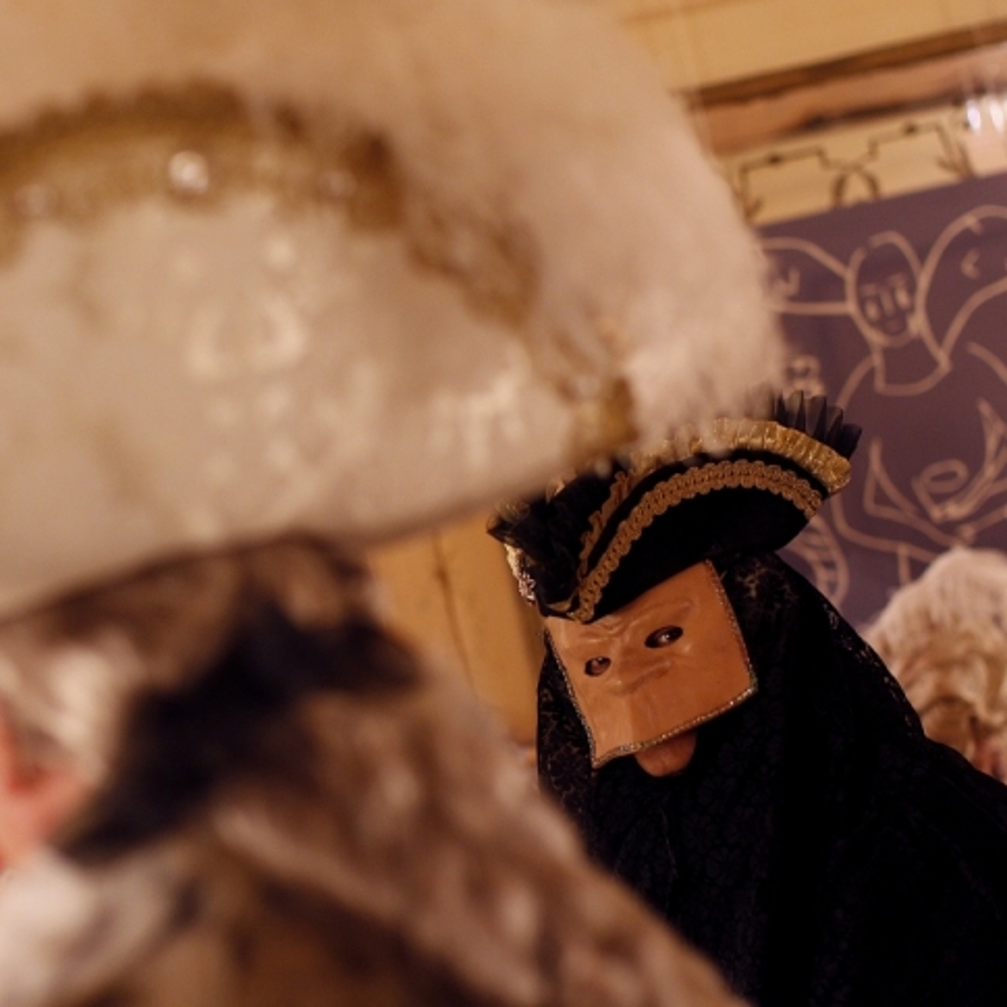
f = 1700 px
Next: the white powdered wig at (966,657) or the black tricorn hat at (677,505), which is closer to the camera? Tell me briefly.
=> Going with the black tricorn hat.
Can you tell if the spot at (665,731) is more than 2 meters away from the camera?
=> no
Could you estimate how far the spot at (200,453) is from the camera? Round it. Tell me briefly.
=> I'd say 0.8 meters.
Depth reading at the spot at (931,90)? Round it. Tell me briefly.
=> It's roughly 2.1 meters from the lens.
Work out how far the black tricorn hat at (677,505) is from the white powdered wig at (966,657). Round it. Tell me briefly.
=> About 0.8 meters apart.
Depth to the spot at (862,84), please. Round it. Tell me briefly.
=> It's roughly 2.1 meters from the lens.
